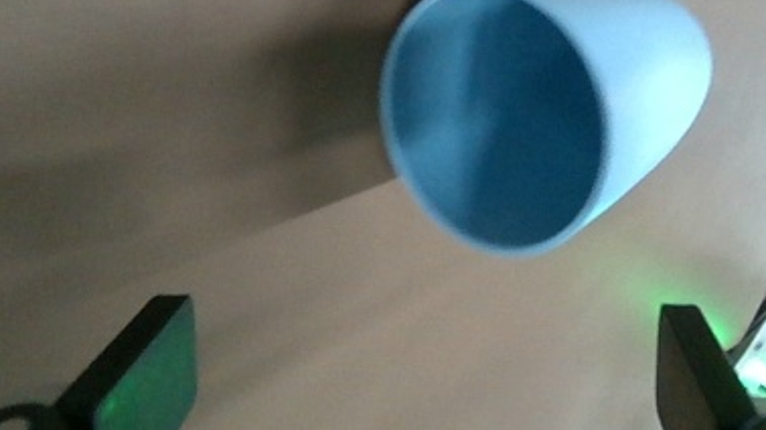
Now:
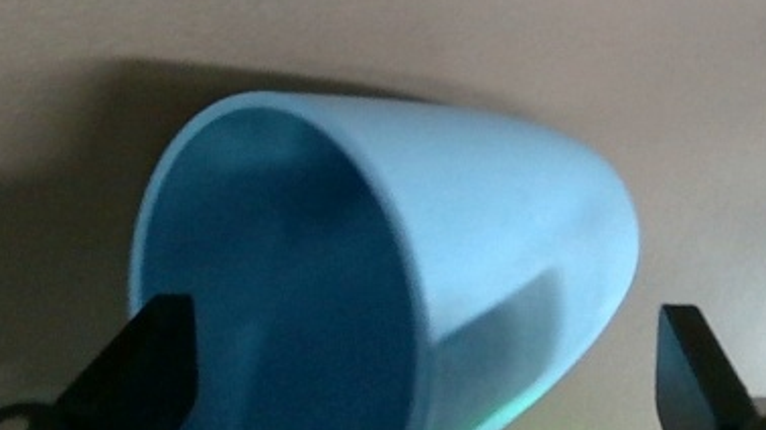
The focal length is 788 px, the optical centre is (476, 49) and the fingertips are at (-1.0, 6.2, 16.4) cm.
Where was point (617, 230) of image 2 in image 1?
[693, 64]
